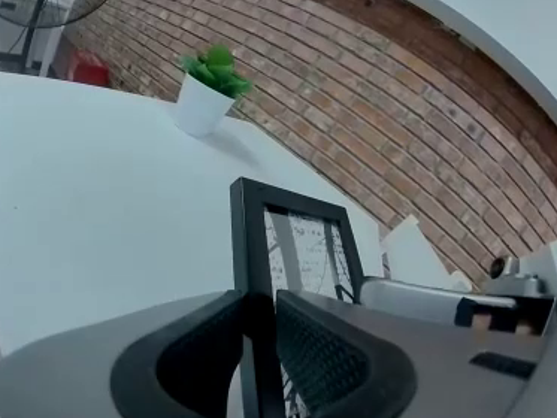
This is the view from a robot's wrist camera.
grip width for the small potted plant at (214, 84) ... 0.105 metres
